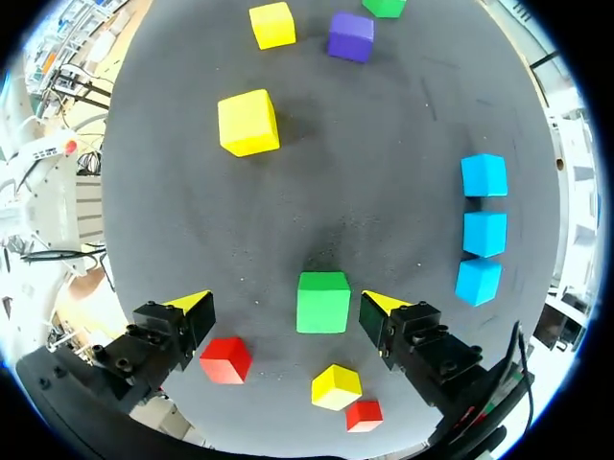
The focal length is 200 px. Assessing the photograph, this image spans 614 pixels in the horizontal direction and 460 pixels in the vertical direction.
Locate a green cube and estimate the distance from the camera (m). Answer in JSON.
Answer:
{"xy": [323, 301], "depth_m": 0.104}

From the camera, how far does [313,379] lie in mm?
144

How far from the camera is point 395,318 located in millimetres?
66

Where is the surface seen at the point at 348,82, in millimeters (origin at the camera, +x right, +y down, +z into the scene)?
(39, -102, 117)

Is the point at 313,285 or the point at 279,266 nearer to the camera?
the point at 313,285

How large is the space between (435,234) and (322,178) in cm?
9.2

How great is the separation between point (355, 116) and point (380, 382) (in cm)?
23.5

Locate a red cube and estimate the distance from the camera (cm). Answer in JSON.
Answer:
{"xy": [226, 360], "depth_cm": 11.4}

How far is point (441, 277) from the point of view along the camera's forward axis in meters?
0.125

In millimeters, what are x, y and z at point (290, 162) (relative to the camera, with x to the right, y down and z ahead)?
(-3, -39, 127)

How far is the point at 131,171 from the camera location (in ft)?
0.454

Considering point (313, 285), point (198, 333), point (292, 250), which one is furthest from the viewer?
point (292, 250)

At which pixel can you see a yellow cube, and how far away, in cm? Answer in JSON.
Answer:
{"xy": [337, 386], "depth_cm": 11.4}

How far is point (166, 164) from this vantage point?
0.134 meters

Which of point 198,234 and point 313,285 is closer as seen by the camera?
point 313,285

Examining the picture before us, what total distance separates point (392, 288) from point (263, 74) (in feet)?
0.610

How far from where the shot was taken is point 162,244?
0.142 meters

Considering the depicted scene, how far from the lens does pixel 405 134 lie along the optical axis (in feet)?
0.386

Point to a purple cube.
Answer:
(351, 35)

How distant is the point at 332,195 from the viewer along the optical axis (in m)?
0.127

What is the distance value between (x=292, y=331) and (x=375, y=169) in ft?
0.430
